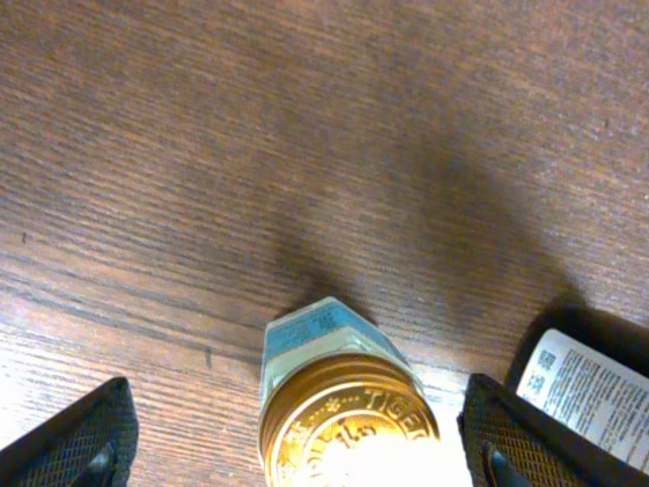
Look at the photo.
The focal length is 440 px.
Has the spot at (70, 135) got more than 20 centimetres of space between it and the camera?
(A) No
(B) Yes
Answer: (A) No
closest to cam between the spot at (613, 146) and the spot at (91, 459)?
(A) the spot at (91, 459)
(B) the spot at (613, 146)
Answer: (A) the spot at (91, 459)
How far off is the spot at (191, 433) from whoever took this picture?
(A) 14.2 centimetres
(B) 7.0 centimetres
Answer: (A) 14.2 centimetres
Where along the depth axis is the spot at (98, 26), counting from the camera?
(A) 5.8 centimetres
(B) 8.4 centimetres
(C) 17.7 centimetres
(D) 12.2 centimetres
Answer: (D) 12.2 centimetres
